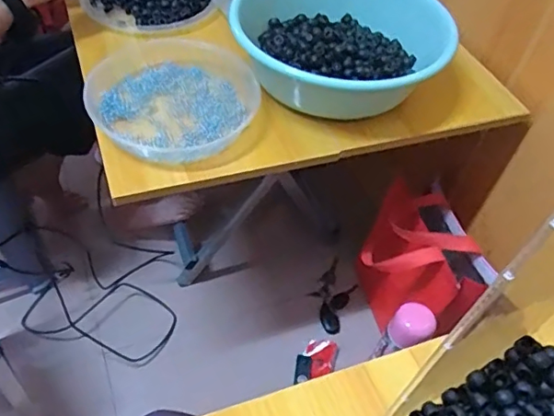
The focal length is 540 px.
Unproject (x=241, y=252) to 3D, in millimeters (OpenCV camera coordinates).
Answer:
(-81, 98, 1172)

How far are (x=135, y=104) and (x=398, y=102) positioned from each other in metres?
0.346

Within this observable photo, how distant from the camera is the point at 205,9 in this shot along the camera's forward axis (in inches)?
32.26

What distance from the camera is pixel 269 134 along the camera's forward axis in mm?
700

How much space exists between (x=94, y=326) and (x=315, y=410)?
62.5 centimetres

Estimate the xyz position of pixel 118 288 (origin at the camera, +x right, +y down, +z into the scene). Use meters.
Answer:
(-0.317, 0.160, 1.038)

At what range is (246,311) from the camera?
1061 mm

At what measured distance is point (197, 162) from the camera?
2.133 feet

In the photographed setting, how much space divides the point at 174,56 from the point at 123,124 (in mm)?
148

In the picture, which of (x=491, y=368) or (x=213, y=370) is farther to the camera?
(x=213, y=370)

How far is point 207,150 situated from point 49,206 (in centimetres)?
59.3

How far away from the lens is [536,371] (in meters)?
0.461

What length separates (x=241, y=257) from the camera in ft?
3.842

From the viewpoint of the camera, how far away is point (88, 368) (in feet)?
3.027

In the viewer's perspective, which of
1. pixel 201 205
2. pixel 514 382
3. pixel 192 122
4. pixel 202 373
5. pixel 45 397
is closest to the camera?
pixel 514 382

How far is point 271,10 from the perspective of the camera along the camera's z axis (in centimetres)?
78.0

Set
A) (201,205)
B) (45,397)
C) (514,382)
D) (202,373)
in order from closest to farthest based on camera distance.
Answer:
(514,382) < (45,397) < (202,373) < (201,205)

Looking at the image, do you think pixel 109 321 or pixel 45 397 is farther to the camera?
pixel 109 321

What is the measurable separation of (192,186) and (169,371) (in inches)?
18.36

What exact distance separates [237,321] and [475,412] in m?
0.635

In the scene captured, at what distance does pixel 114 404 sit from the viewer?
90.0 centimetres

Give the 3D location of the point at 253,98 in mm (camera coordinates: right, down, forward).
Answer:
(-33, -143, 700)

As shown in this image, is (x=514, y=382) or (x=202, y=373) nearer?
(x=514, y=382)
